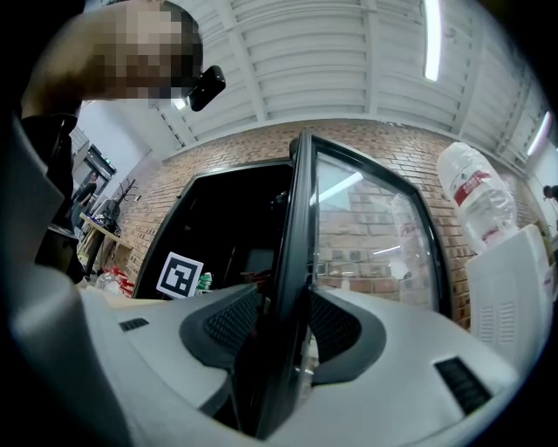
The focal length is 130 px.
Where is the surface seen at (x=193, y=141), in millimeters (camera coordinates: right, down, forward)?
(-1723, -1578, 2117)

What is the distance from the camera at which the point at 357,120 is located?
43.24 inches

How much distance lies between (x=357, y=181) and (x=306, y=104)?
6.359 feet

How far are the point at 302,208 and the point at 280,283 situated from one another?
0.07 m

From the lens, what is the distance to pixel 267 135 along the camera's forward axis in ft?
4.08

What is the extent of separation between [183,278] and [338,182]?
0.29 meters

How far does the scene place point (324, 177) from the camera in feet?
0.67

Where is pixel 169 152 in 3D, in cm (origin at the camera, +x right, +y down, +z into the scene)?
(-233.6, -145.7, 212.4)

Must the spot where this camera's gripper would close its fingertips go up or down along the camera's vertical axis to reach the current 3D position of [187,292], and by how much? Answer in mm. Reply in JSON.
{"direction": "down", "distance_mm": 52}

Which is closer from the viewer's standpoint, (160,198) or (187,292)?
(187,292)

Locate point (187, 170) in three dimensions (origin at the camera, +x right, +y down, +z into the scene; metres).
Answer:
(-1.066, -0.584, 1.297)

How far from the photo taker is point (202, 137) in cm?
207.0

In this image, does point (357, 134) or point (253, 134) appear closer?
point (357, 134)

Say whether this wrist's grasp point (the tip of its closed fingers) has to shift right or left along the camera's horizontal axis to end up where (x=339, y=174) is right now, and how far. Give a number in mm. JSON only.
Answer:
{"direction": "right", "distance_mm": 116}

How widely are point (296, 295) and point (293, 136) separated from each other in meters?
1.32

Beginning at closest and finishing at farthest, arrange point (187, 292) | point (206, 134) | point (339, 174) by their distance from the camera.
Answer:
point (187, 292) < point (339, 174) < point (206, 134)

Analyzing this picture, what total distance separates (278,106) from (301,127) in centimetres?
74.0

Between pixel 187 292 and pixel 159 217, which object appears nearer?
pixel 187 292

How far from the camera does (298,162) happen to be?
173 millimetres

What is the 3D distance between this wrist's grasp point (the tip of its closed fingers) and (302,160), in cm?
15.9

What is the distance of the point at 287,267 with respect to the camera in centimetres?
11.1

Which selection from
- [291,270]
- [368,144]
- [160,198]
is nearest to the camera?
[291,270]

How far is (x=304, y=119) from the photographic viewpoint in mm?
1308

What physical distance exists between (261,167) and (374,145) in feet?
3.52

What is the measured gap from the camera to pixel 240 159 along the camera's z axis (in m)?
1.09

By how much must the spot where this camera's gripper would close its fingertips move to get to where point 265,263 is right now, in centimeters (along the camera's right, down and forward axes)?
(-4.8, 11.6, 40.0)

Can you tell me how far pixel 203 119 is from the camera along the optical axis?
175.2 cm
